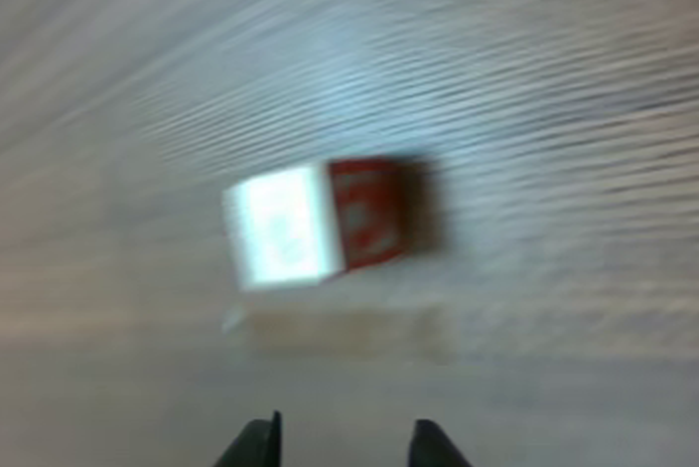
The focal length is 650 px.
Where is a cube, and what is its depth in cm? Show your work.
Position in the image: (312, 213)
Opposite edges: (305, 166), (329, 276)
Size in pixels = √((329 − 305)² + (276 − 166)²) = 113 px
Actual size ≈ 2.9 cm
Depth = focal length × actual size ÷ size in pixels = 650 × 2.9 ÷ 113 = 16.7 cm
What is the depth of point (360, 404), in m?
0.201
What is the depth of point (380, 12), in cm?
17.9
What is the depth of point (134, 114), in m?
0.259
